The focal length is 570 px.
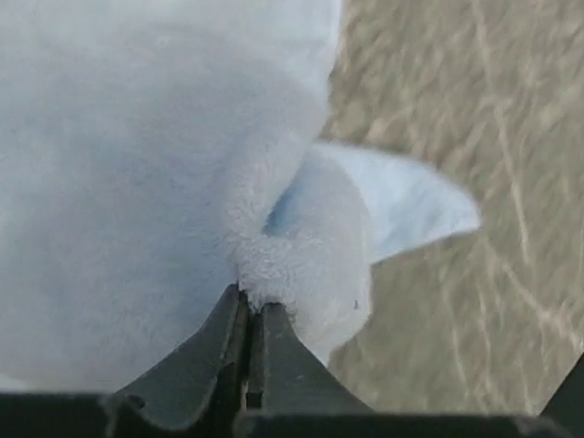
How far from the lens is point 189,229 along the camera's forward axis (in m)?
0.259

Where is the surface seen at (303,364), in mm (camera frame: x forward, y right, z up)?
(93, 2, -24)

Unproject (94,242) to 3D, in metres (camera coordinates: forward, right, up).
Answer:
(0.257, -0.090, -0.011)

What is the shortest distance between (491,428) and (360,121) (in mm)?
314

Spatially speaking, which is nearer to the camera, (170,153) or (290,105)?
(170,153)

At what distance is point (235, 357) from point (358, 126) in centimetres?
25.9

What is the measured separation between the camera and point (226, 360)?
0.308ft

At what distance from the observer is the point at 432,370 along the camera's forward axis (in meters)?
0.378

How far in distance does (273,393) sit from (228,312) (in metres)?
0.043

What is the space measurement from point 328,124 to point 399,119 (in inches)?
2.03

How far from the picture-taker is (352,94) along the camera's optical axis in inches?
13.18

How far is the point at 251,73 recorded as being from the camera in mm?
293

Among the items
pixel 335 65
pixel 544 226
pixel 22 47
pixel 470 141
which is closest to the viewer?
pixel 22 47

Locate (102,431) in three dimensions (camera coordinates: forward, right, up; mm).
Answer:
(33, -11, -13)

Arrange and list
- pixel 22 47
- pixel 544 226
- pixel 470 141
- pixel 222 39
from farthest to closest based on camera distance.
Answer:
pixel 544 226, pixel 470 141, pixel 222 39, pixel 22 47

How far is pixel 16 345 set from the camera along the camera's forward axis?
245 millimetres

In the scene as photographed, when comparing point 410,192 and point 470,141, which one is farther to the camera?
point 470,141

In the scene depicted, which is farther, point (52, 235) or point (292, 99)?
point (292, 99)

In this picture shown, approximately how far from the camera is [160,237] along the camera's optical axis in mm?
260

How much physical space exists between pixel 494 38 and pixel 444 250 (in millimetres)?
146

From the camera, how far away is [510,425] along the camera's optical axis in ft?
0.110

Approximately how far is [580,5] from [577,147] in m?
0.104

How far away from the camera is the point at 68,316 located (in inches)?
9.93
